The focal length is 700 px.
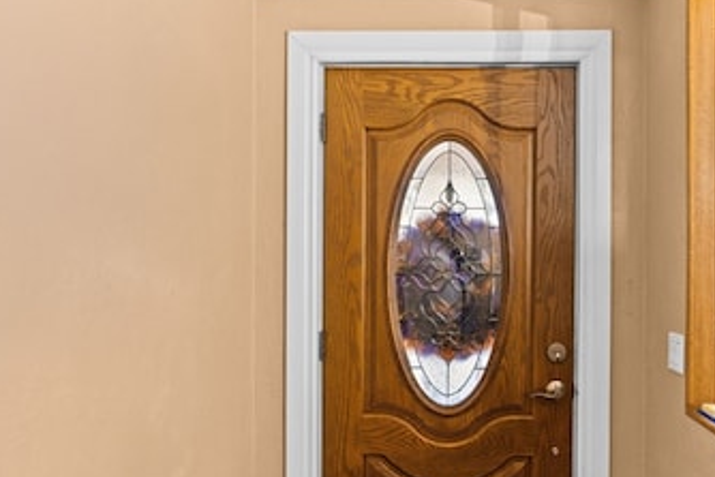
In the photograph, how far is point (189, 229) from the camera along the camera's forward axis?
1909mm

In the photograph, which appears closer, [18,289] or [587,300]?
[18,289]

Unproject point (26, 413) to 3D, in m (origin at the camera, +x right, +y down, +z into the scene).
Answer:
(-0.52, 0.28, 1.20)

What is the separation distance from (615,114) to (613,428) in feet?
3.52

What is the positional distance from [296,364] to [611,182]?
49.0 inches

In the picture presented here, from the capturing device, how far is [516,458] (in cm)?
238

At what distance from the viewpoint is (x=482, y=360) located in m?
2.43

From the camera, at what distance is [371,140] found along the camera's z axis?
252 centimetres

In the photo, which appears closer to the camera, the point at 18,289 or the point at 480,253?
the point at 18,289

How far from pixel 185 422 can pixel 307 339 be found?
0.67 m

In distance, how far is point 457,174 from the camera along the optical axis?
8.13ft

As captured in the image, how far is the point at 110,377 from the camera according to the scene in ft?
4.80

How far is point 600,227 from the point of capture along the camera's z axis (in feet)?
7.49

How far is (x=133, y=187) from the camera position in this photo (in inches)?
62.5

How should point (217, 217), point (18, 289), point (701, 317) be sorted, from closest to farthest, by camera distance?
1. point (18, 289)
2. point (701, 317)
3. point (217, 217)

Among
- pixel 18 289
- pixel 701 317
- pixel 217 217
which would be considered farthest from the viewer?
pixel 217 217

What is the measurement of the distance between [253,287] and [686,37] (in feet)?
5.17

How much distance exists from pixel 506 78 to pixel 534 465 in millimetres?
1364

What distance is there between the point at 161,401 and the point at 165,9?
0.93 meters

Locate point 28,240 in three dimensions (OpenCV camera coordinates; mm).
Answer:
(-524, 7, 1222)

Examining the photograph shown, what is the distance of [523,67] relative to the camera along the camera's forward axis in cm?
242

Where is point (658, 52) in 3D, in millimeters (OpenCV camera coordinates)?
(951, -588, 2131)
